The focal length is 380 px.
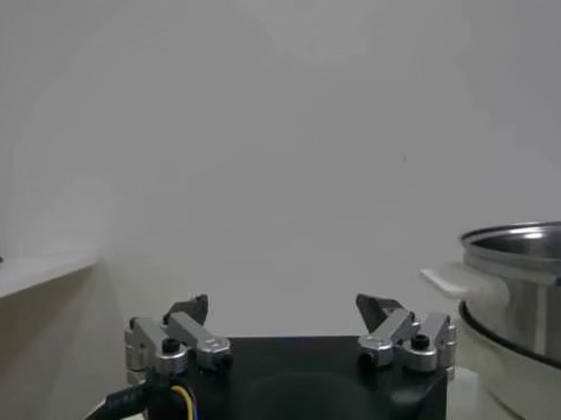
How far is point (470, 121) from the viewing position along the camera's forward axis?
2.030ft

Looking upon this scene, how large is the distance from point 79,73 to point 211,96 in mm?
237

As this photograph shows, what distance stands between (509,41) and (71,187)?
76.1 centimetres

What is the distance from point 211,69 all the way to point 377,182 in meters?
0.332

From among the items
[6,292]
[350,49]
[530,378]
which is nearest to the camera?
[530,378]

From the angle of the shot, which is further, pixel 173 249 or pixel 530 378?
pixel 173 249

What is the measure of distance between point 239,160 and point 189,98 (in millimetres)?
135

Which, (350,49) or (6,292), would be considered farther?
(350,49)

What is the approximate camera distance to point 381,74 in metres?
0.620

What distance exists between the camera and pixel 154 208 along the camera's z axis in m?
0.636

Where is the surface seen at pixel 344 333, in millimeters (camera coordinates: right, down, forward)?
(106, 208, 635)

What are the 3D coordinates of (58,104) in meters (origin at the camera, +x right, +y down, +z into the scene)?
(-0.386, -0.184, 0.636)

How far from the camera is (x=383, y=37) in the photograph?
0.619 meters

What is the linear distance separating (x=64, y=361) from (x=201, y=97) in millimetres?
527

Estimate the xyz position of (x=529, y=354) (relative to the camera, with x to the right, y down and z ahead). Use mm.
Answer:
(175, 102, 271)

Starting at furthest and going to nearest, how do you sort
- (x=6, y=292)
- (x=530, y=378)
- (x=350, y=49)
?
(x=350, y=49) > (x=6, y=292) > (x=530, y=378)

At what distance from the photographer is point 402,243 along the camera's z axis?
0.627 meters

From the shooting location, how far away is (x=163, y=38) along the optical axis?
62.8 centimetres

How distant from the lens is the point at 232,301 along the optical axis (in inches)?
25.10

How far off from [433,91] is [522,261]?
421 millimetres

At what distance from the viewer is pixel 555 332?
0.256m

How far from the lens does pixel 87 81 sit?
63.3cm
